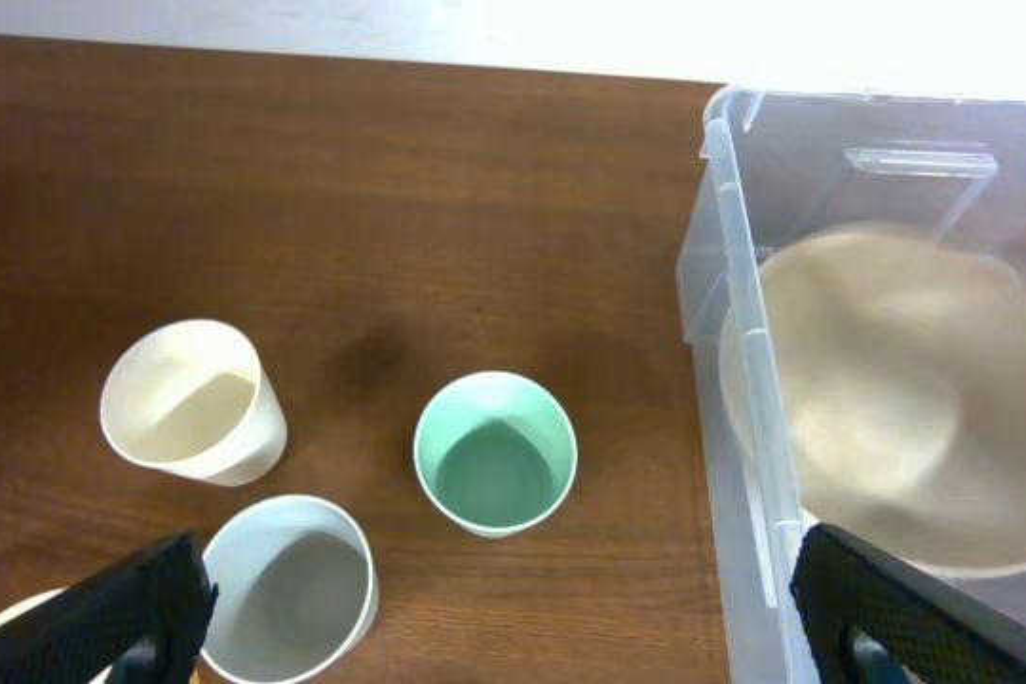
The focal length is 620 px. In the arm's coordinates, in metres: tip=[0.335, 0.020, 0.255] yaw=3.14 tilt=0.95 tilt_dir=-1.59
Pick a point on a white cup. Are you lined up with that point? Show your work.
White cup: at (192, 415)
Going straight down, the gripper lands at: (495, 640)
Error right in the picture ≈ -0.170 m
Error up in the picture ≈ 0.110 m
Picture right, in the arm's axes = (cos(yaw), sin(yaw)) = (cos(3.14), sin(3.14)) = (-1.000, 0.002)
Picture up, in the arm's axes = (-sin(yaw), cos(yaw)) = (-0.002, -1.000)
Move = error right × picture right + error up × picture up = -0.170 × (-1.000, 0.002) + 0.110 × (-0.002, -1.000) = (0.170, -0.110) m
Goal = tip + move = (0.335, 0.020) + (0.170, -0.110) = (0.505, -0.090) m
Length of the move = √(0.170² + (-0.110)²) = 0.202 m
Lined up (within 0.02 m)? 0.202 ≥ 0.02, so no
